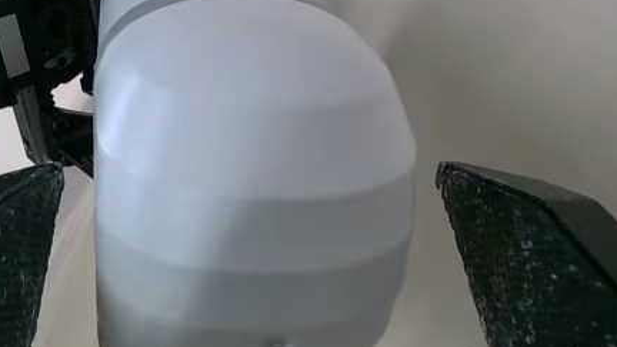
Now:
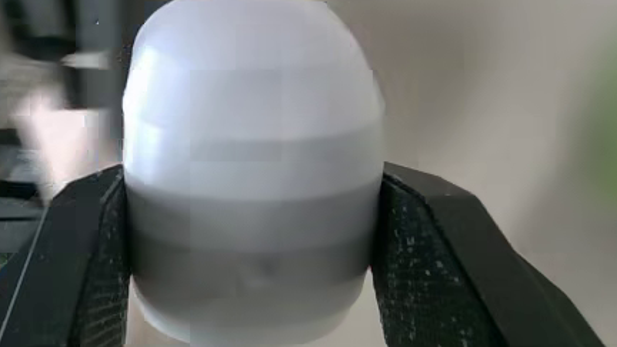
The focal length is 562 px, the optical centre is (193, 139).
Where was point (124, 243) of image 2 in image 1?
on the gripper
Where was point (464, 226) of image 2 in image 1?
on the gripper
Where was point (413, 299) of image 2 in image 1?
on the gripper
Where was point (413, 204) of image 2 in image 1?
on the gripper
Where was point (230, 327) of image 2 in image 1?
moved
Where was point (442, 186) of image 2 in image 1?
on the gripper
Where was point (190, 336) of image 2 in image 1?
moved
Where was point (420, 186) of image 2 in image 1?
on the gripper
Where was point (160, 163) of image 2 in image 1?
moved
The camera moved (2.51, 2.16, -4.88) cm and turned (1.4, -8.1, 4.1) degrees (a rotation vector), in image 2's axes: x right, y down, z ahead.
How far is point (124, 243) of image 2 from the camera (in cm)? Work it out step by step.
In image 1: it moves with the camera, so can't triangulate
Depth: about 8.7 cm
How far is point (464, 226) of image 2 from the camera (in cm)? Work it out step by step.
In image 1: it moves with the camera, so can't triangulate
Depth: about 7.0 cm
